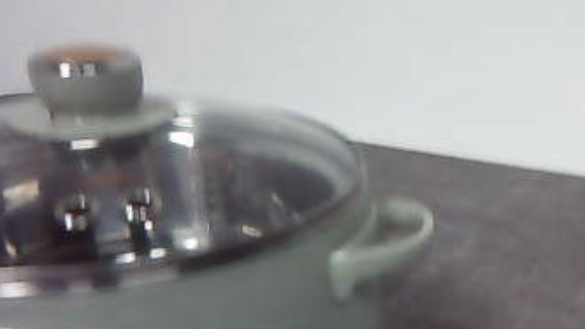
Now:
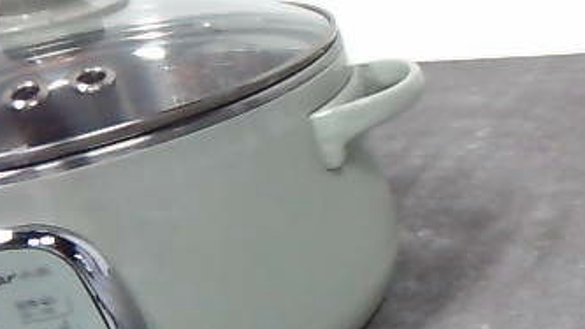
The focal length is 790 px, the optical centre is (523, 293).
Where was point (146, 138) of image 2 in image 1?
[181, 274]
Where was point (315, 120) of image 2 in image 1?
[333, 262]
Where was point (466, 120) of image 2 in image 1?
[456, 226]
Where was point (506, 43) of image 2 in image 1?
[504, 151]
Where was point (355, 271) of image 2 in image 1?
out of view
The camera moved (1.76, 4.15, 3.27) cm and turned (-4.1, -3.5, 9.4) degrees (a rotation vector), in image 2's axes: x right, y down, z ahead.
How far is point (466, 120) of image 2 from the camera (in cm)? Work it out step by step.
Same point in image 1: (456, 226)
Lens distortion: small
Without the rotation = (456, 226) rotated by (4.1, 3.5, -9.4) degrees = (489, 177)
Disparity in y = 177 - 120 = 57 px
Pixels from centre = 177 - 293 = -116 px
Depth = (focal length * move down - pixels from centre * move ahead) / disparity = (790 * 4.15 - (-116) * 3.27) / 57 = (3278.5 - (-379.32)) / 57 = 3657.82 / 57 = 64.2 cm
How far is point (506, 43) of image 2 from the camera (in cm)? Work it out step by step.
Same point in image 1: (504, 151)
Lens distortion: small
Without the rotation = (504, 151) rotated by (4.1, 3.5, -9.4) degrees = (524, 93)
Disparity in y = 93 - 43 = 50 px
Pixels from centre = 93 - 293 = -200 px
Depth = (focal length * move down - pixels from centre * move ahead) / disparity = (790 * 4.15 - (-200) * 3.27) / 50 = (3278.5 - (-654)) / 50 = 3932.5 / 50 = 78.7 cm
